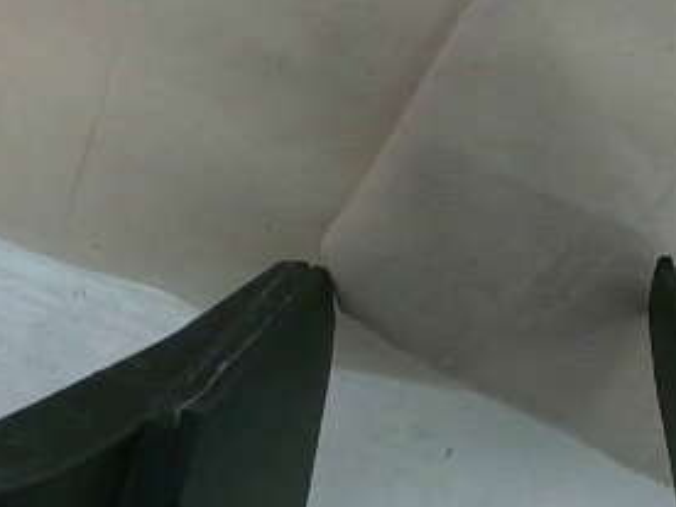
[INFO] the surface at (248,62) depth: 15.6 cm.
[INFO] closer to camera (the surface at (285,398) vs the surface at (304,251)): The surface at (285,398).
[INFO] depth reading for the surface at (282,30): 15.4 cm.
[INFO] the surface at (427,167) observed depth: 15.4 cm.
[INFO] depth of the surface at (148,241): 16.6 cm.
